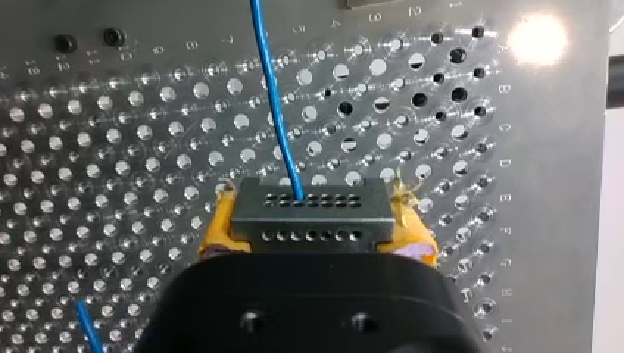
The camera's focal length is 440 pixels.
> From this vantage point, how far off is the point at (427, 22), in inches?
8.9 inches
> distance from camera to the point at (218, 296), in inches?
3.0 inches
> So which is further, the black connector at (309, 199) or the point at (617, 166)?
the point at (617, 166)
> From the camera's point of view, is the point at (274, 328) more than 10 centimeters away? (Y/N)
N
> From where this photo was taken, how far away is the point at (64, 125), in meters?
0.272 meters
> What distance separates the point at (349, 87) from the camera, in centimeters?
24.2 centimeters
